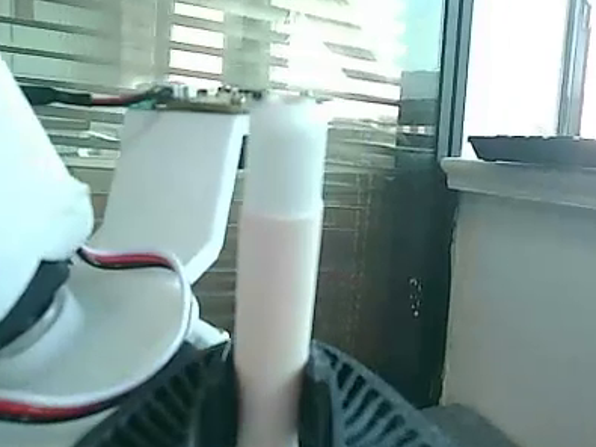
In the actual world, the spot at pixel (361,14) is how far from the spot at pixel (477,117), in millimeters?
170 millimeters
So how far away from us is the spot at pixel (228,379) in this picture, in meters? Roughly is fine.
I'd say 0.12 meters.
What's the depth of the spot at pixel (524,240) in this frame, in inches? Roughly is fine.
Roughly 25 inches.
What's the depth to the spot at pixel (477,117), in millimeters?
That's 745 millimeters.
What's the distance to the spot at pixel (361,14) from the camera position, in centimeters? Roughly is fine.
Approximately 70 centimeters.
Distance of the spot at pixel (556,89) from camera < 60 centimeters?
No
